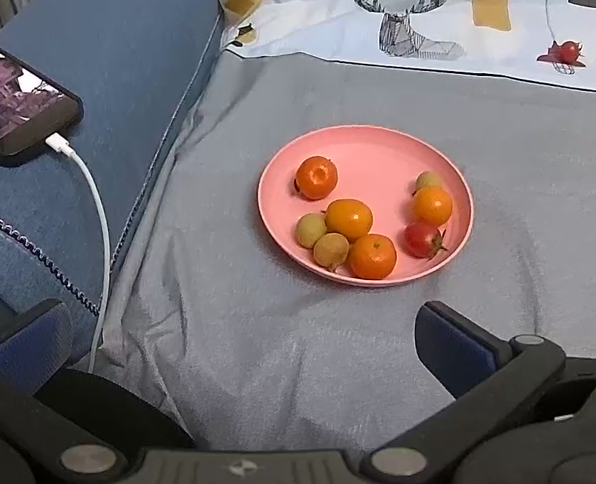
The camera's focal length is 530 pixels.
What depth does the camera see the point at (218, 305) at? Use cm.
The distance from the camera to the point at (218, 305) is 42.4 cm.
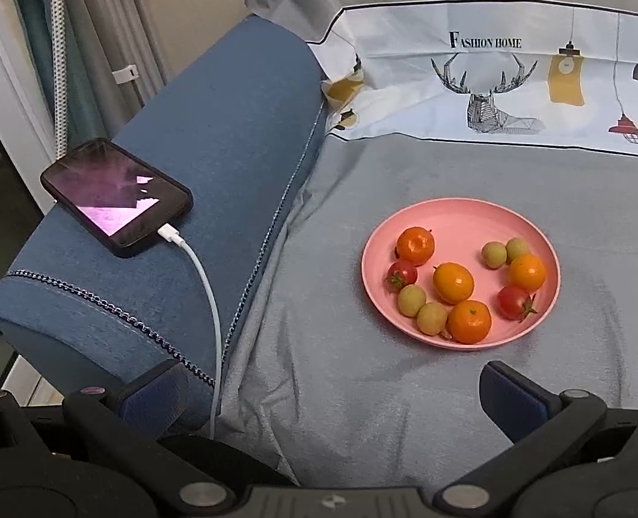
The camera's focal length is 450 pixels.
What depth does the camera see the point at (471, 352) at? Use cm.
The distance from the camera to the point at (471, 352) is 37.7 cm.
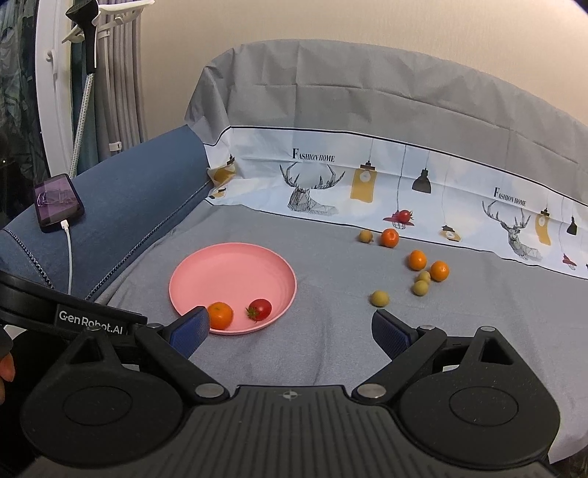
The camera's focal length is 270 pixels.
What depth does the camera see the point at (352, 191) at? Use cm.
The distance from the camera to the point at (352, 191) is 72.6 cm.
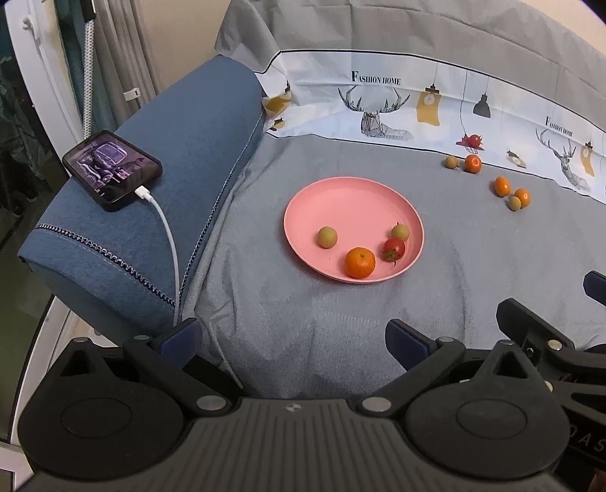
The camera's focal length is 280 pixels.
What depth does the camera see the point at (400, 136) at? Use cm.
The distance from the camera to the point at (400, 136) is 57.8 cm.
